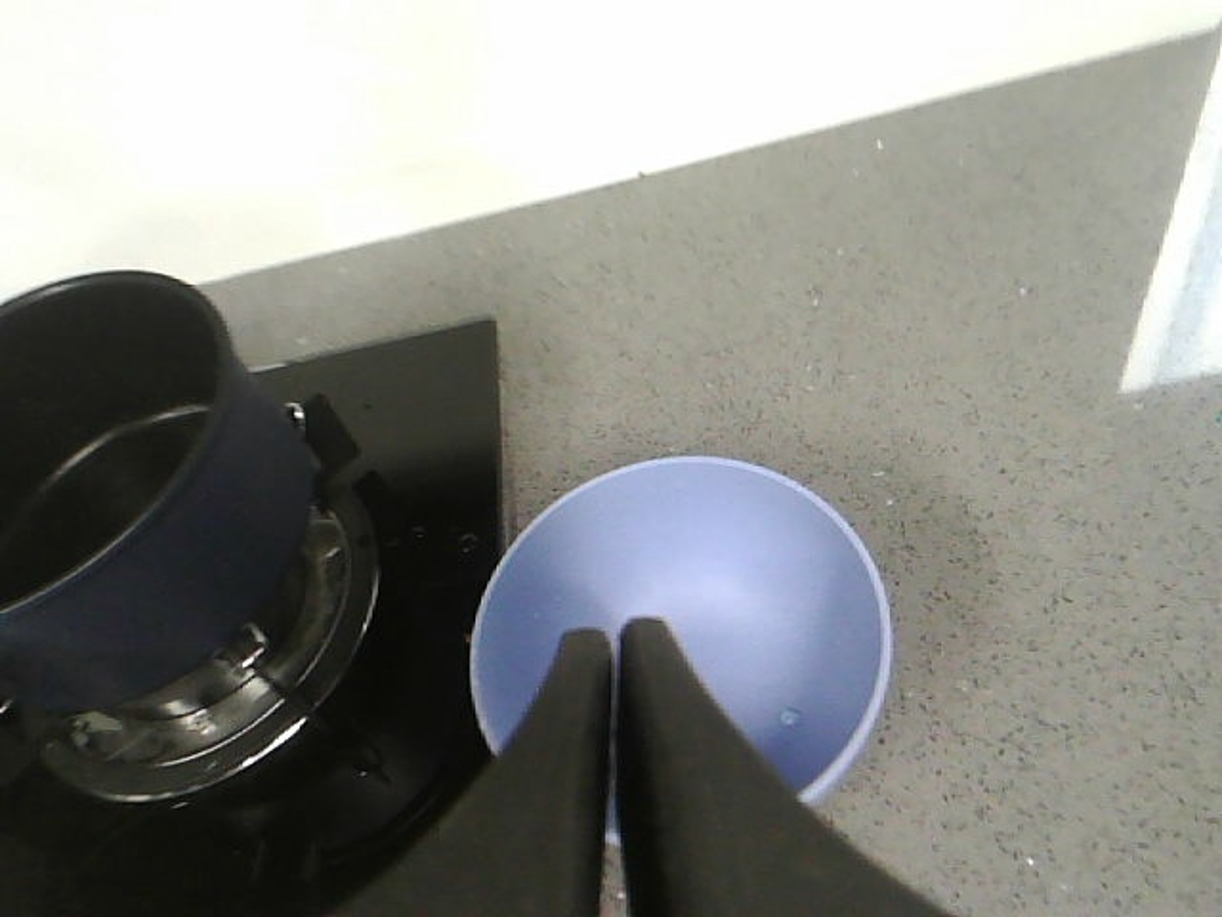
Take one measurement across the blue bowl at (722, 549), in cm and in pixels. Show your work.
Actual size ≈ 14.8 cm
Edges: (489, 584), (891, 651)
Size in the image = √((891 - 489)² + (651 - 584)²) = 408 px
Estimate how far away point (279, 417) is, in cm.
40.1
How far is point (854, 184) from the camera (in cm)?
56.4
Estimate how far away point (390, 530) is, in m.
0.473
